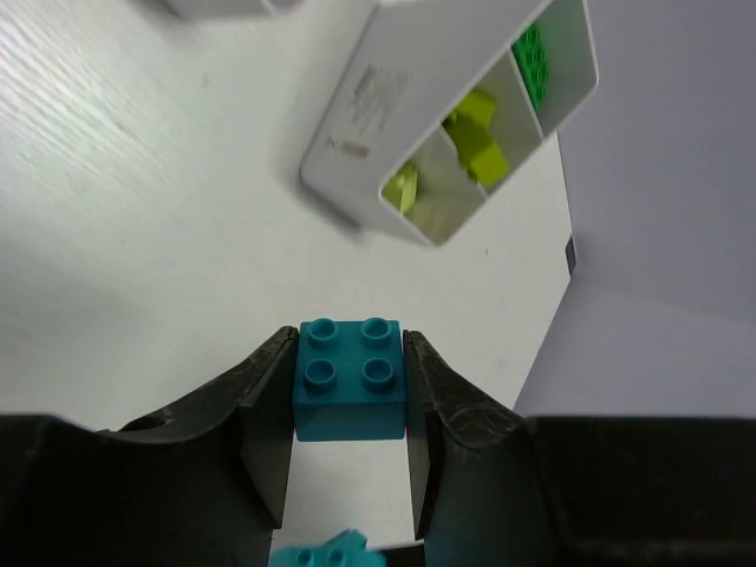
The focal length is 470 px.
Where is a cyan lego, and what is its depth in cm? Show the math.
Pixel: (350, 390)
Endpoints: (348, 322), (350, 440)
Span in the image = sqrt((350 - 348)^2 + (440 - 322)^2) = 118 px
Real span ≈ 3.5 cm
Depth = focal length * real span / span in the image = 470 * 3.5 / 118 = 13.9 cm
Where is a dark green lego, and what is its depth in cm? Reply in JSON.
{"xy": [528, 52], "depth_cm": 28.6}
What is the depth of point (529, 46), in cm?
28.5
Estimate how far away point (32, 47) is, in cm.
18.6
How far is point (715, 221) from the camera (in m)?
0.64
